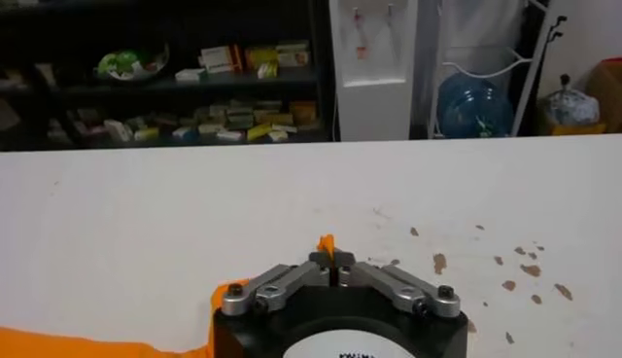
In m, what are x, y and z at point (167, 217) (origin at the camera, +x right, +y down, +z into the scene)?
(-0.131, 0.030, 0.285)

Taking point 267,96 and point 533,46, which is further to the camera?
point 267,96

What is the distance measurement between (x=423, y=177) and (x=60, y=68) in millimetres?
2015

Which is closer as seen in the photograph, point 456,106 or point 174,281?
point 174,281

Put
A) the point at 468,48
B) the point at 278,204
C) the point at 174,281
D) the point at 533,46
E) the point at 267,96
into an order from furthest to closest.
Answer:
the point at 267,96, the point at 468,48, the point at 533,46, the point at 278,204, the point at 174,281

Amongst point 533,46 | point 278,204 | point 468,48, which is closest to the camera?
point 278,204

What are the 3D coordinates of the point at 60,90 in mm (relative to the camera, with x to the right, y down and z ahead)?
(-1269, -467, 1586)

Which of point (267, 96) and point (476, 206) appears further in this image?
point (267, 96)

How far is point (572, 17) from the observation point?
1324mm

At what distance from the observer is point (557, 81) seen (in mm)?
1490

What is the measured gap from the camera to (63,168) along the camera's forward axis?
1.221 ft

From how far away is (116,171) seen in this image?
0.353m

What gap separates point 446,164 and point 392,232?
3.85 inches

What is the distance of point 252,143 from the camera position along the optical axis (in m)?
1.600

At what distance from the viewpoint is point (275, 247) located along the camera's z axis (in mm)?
243

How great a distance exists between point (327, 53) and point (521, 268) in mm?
1325

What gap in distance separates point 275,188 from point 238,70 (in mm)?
1402

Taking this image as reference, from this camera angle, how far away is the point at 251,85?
4.598 feet

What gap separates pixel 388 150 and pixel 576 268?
17.3 cm

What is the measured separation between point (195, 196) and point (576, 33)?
176.0 cm

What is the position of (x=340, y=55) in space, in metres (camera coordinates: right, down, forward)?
(0.102, -0.485, 1.209)

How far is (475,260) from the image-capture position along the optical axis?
215 millimetres

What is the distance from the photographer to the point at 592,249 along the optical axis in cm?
21.0
